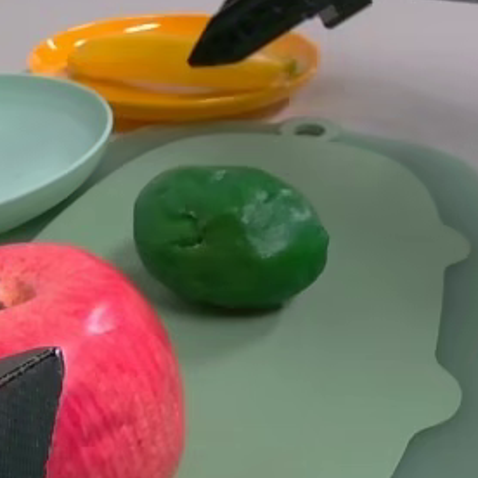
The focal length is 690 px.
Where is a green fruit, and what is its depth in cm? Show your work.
Position in the image: (231, 238)
Opposite edges: (134, 238), (328, 238)
Apparent span = 328 - 134 = 194 px
Real span ≈ 7.0 cm
Depth = focal length * real span / apparent span = 690 * 7.0 / 194 = 24.9 cm
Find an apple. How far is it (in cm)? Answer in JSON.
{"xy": [4, 300], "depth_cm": 15.9}
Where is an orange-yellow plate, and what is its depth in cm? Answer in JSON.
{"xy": [132, 101], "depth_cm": 39.3}
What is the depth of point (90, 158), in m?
0.312
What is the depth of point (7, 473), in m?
0.080
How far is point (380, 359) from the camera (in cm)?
23.9
